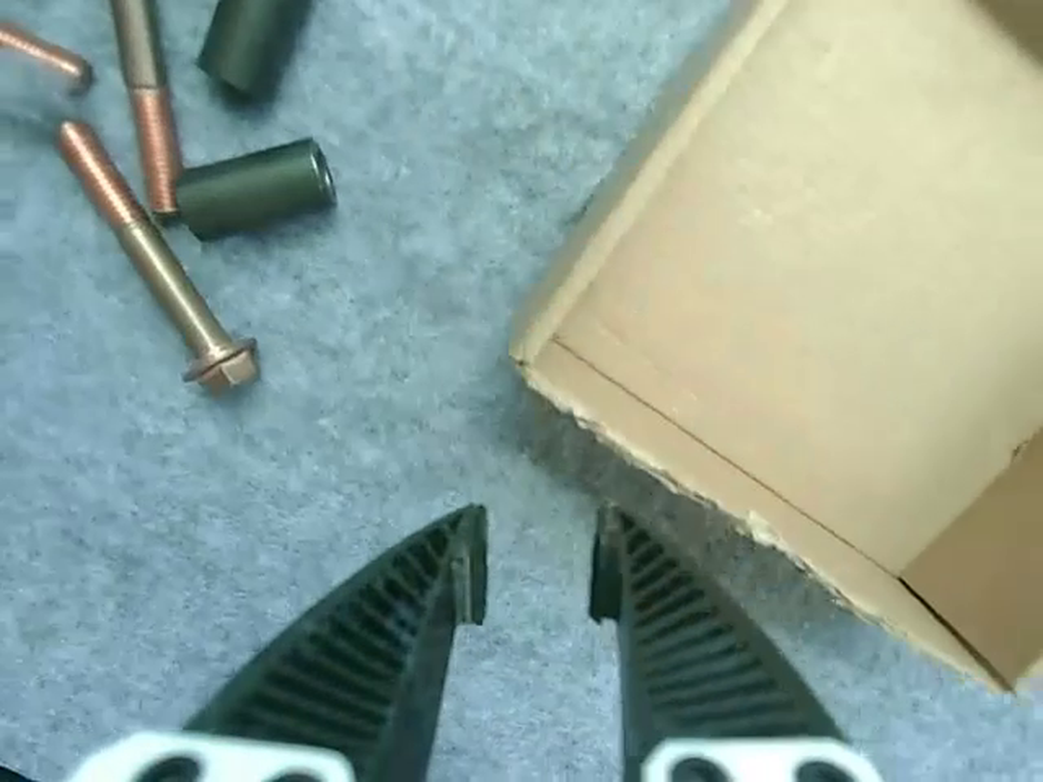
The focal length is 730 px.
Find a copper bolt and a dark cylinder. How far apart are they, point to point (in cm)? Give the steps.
Copper bolt: pixel (225, 365), depth ≈ 18.7 cm
Dark cylinder: pixel (263, 188), depth ≈ 17.7 cm
Difference across the image ≈ 4.4 cm
Depth difference = 18.7 − 17.7 = 1.0 cm
Distance = √(difference across the image² + depth difference²) = √(4.4² + 1.0²) = 4.5 cm
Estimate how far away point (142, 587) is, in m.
0.22
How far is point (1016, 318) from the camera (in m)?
0.21
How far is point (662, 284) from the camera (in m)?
0.20
